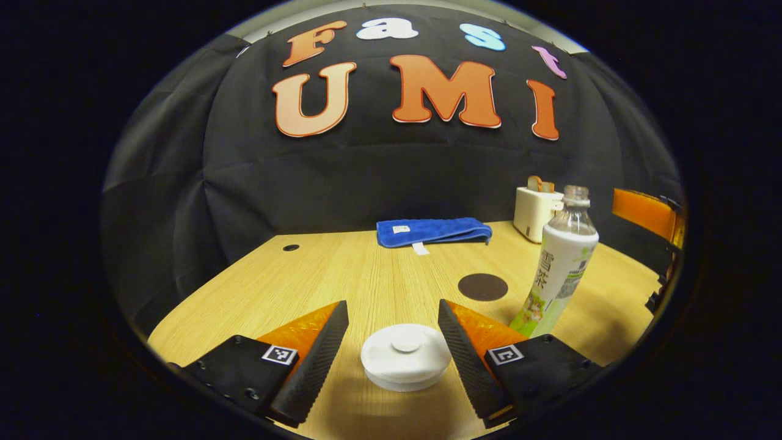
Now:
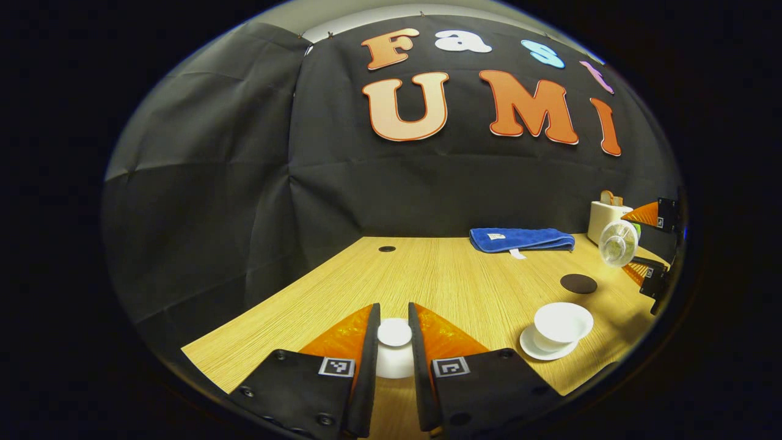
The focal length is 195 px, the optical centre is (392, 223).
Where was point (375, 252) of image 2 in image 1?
[279, 252]
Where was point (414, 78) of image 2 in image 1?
[321, 71]
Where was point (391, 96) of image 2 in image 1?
[297, 91]
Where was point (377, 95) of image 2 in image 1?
[284, 92]
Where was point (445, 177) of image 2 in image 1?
[344, 171]
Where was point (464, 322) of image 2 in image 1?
hidden
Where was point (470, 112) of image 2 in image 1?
[374, 101]
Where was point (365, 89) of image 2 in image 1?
[275, 87]
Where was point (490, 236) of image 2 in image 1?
[394, 229]
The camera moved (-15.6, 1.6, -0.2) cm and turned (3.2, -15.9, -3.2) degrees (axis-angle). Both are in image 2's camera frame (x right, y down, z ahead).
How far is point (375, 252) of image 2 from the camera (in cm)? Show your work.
Match in image 1: (279, 252)
Lens distortion: too large to triangulate
Depth by eye ≈ 61.6 cm
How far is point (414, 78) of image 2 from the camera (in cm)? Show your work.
Match in image 1: (321, 71)
Lens distortion: too large to triangulate
Depth by eye ≈ 50.9 cm
